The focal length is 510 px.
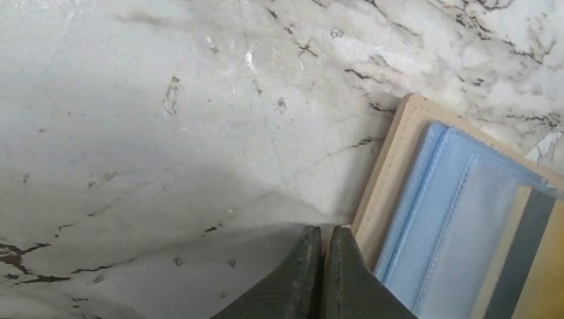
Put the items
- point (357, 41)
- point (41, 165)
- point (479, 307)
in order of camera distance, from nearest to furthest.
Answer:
point (41, 165), point (357, 41), point (479, 307)

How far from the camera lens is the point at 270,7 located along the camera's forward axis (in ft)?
0.452

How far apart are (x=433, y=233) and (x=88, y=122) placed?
4.12 inches

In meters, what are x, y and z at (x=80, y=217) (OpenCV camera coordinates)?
(-0.047, 0.014, 0.127)

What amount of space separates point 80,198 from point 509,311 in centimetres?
14.8

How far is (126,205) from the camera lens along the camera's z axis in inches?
5.13

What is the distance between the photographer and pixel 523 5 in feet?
0.573

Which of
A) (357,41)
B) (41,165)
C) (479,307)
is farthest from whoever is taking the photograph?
(479,307)

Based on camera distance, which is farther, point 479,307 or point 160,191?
point 479,307

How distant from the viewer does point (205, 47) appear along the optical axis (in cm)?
13.3

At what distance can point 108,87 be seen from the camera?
125mm

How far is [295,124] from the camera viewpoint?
14.5 centimetres

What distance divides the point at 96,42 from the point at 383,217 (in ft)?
0.302

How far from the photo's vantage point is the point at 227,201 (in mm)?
141

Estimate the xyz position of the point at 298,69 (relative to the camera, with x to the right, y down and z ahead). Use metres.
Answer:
(0.005, -0.025, 0.144)

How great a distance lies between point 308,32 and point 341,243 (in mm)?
60

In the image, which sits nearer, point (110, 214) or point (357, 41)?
point (110, 214)

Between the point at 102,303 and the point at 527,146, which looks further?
the point at 527,146

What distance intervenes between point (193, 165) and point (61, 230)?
34mm

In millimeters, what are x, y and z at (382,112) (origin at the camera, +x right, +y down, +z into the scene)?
(32, -15, 157)

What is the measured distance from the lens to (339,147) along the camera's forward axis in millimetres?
152

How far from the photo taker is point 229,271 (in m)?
0.144

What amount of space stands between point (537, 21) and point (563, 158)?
0.190 feet
